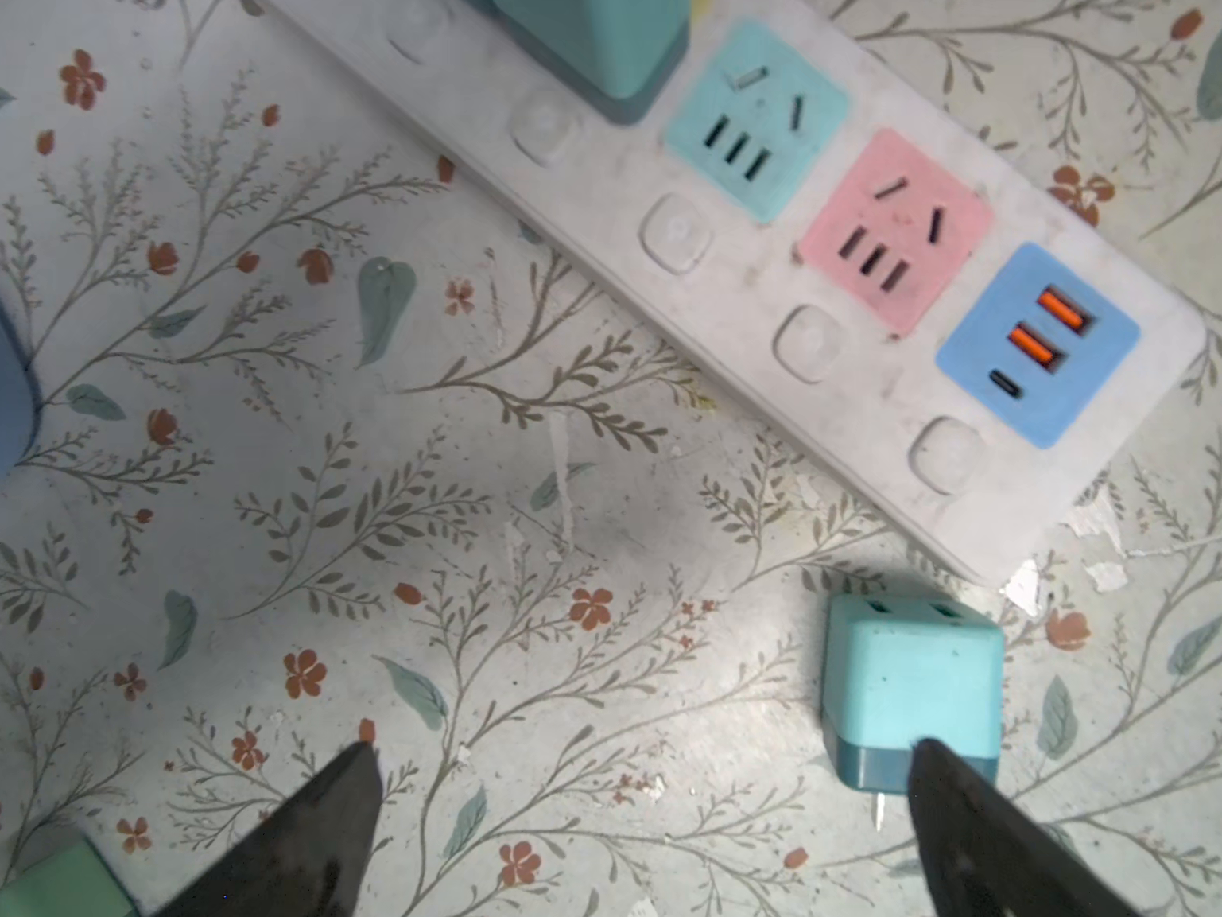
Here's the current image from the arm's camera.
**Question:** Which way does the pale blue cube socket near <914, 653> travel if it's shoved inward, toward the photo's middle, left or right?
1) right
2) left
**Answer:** 2

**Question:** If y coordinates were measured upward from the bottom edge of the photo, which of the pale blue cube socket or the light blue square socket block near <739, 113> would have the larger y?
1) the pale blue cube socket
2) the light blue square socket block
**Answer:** 2

